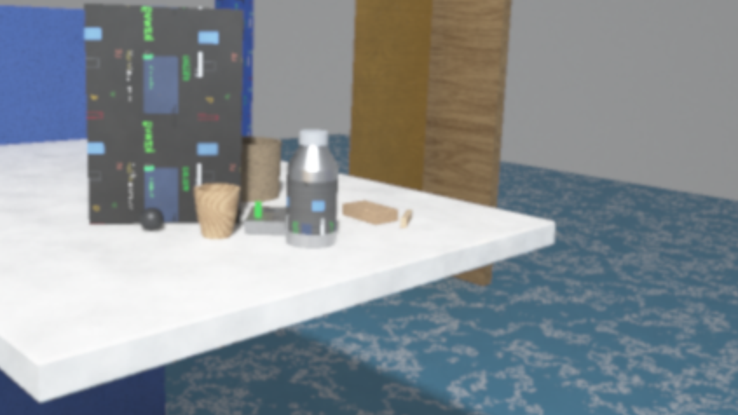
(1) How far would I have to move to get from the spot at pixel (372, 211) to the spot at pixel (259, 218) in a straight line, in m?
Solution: 0.141m
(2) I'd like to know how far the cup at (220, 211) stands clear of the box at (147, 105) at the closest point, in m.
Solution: 0.027m
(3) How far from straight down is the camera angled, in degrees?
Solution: 77 deg
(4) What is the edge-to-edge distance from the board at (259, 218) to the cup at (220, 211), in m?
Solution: 0.011m
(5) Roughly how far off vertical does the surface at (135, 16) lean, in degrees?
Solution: 0 deg
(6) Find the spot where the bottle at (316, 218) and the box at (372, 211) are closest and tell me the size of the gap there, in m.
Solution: 0.083m
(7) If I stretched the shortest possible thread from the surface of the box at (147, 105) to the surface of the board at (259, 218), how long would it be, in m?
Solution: 0.010m
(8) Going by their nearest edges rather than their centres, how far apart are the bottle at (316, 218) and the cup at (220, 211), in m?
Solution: 0.052m
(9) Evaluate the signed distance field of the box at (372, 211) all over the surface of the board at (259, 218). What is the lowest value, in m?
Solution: 0.066m
